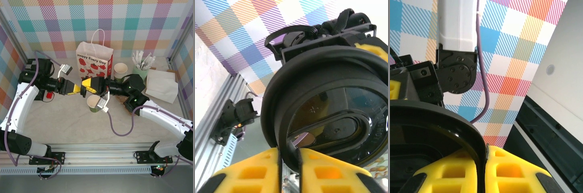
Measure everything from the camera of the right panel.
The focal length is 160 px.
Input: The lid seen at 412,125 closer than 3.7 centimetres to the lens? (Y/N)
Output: N
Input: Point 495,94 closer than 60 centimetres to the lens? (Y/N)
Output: N
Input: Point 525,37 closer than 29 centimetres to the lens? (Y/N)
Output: N
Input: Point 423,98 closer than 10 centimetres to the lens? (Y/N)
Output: N
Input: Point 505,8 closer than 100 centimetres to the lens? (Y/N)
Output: Y
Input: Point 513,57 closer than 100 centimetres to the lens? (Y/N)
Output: Y
